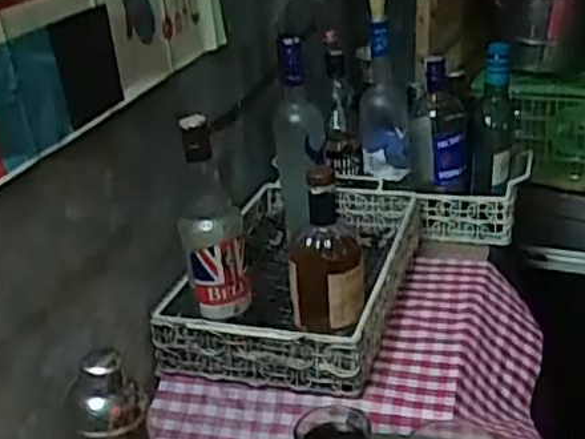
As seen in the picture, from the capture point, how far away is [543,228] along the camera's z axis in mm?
1410

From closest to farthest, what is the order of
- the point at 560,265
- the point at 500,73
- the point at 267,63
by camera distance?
1. the point at 500,73
2. the point at 267,63
3. the point at 560,265

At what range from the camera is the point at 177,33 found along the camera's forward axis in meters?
0.968

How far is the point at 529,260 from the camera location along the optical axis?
138.2cm

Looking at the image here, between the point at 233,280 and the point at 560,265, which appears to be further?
the point at 560,265

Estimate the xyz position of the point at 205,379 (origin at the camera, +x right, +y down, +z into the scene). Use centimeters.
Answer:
(-10.2, 18.8, 90.7)

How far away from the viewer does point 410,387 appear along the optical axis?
87.5 centimetres

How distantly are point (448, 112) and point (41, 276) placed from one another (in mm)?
673

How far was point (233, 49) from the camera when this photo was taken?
1.121 m

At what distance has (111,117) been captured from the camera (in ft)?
2.662

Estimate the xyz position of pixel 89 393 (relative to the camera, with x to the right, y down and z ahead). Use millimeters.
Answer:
(-170, 146, 652)

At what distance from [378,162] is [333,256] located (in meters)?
0.304

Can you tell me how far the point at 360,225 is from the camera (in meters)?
1.205

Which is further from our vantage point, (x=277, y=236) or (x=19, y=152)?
(x=277, y=236)

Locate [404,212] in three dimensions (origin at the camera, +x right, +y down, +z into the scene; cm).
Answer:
(17.3, -1.1, 118.4)

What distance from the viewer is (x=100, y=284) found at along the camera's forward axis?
82.3cm

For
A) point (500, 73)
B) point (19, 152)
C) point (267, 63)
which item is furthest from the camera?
point (267, 63)

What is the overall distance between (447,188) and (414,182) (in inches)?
2.01

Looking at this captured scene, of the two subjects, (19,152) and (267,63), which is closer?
(19,152)

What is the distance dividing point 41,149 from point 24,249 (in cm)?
9.1

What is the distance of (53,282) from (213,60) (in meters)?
0.415

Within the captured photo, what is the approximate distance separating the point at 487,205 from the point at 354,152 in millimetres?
216

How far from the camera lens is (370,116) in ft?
3.867
